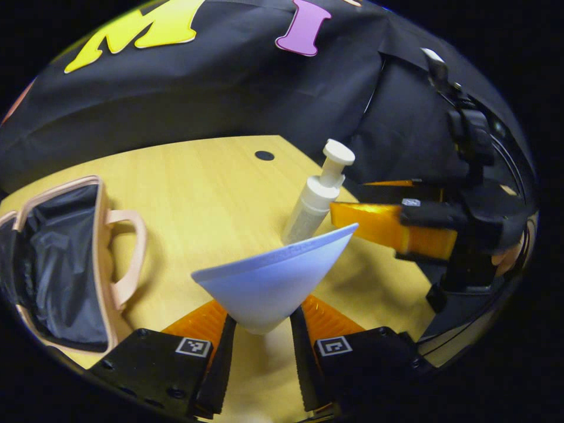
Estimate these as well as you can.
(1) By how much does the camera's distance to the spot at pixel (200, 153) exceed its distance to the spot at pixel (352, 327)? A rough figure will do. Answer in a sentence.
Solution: The range offset of the spot at pixel (200, 153) beyond the spot at pixel (352, 327) is 34 centimeters.
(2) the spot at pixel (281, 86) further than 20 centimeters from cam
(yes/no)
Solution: Yes
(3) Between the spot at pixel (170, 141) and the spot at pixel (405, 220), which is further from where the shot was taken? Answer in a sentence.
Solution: Of the spot at pixel (405, 220) and the spot at pixel (170, 141), the more distant from the viewpoint is the spot at pixel (170, 141).
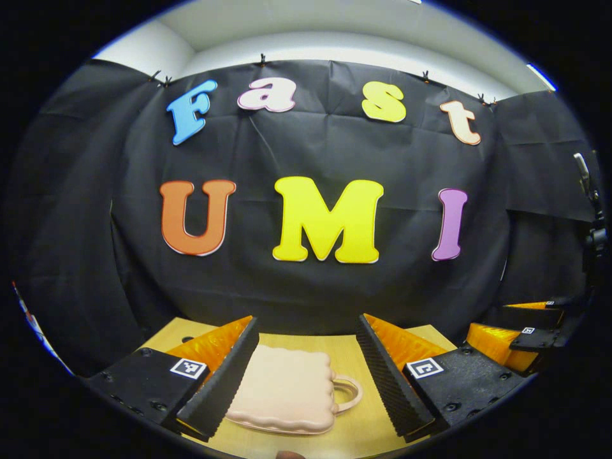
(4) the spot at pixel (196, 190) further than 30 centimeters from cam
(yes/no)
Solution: Yes
